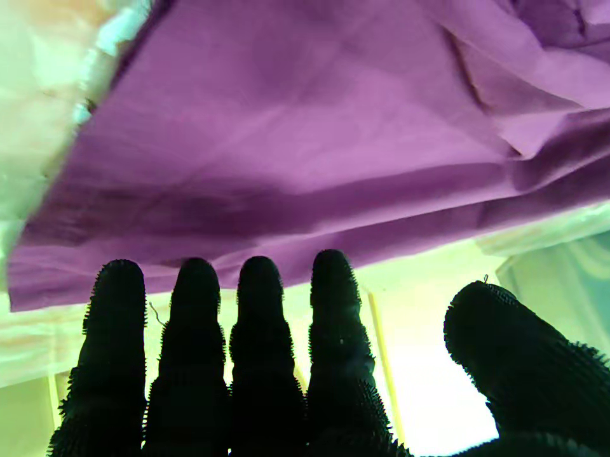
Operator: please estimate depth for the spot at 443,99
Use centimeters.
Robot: Around 13.6 cm.
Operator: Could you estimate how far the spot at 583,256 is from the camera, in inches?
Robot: Around 27.2 in.
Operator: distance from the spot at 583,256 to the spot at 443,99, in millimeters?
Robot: Around 725 mm.
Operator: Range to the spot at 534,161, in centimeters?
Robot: Around 19.6 cm.
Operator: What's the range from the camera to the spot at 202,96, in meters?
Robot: Around 0.094 m.
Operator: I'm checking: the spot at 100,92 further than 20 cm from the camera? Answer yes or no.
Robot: No.
